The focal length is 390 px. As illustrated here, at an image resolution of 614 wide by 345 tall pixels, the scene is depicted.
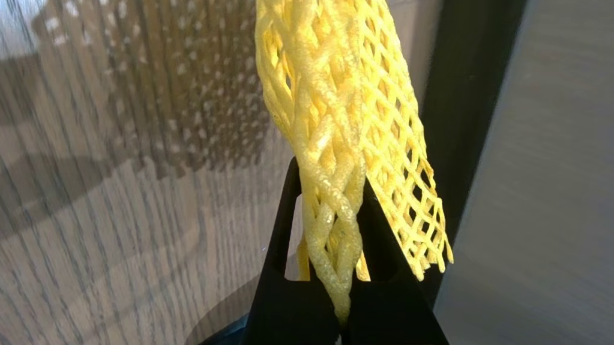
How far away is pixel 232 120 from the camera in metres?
0.207

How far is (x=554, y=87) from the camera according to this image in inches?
11.47

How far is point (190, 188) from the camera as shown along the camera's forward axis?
20.4 cm

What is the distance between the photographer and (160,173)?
18.8cm

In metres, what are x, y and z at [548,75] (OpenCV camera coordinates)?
(0.178, -0.071, 0.289)

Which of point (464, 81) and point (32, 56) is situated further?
point (464, 81)

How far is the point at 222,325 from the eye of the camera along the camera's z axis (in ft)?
0.895

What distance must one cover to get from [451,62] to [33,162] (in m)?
0.302

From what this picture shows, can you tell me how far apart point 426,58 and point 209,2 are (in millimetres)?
213

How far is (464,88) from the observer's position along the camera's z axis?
324 mm

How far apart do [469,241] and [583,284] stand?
0.328 feet

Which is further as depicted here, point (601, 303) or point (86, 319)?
point (601, 303)

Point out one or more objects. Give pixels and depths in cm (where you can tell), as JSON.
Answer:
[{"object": "dark strip", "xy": [471, 77], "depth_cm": 31.6}, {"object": "floor", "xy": [87, 196], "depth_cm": 16.6}, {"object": "yellow mesh cloth", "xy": [326, 77]}]

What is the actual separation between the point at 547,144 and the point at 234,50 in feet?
0.869

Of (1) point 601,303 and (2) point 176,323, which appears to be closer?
(2) point 176,323

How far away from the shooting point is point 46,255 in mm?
162

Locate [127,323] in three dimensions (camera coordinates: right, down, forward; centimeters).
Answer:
(-10.1, 8.5, 21.0)

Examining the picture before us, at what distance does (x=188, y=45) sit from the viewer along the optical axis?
17.2 centimetres
